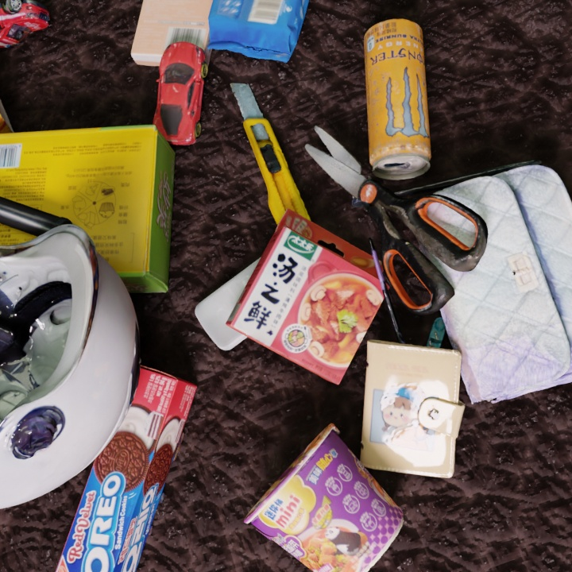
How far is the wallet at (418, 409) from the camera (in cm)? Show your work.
Endpoints: (412, 345), (412, 474)
Real size ≈ 11.3 cm
Apparent size = 474 - 345 = 129 px
Focal length ≈ 730 px
Distance = focal length × real size / apparent size = 730 × 11.3 / 129 = 63.9 cm
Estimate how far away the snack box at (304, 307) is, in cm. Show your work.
Endpoints: (344, 239), (282, 356)
Real size ≈ 12.1 cm
Apparent size = √((344 - 282)² + (356 - 239)²) = 132 px
Distance = focal length × real size / apparent size = 730 × 12.1 / 132 = 66.9 cm
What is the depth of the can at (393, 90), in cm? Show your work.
Endpoints: (390, 19), (401, 180)
Real size ≈ 15.7 cm
Apparent size = √((401 - 390)² + (180 - 19)²) = 161 px
Distance = focal length × real size / apparent size = 730 × 15.7 / 161 = 71.2 cm
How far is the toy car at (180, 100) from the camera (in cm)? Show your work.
Endpoints: (186, 41), (174, 145)
Real size ≈ 10.9 cm
Apparent size = √((186 - 174)² + (145 - 41)²) = 105 px
Distance = focal length × real size / apparent size = 730 × 10.9 / 105 = 75.8 cm
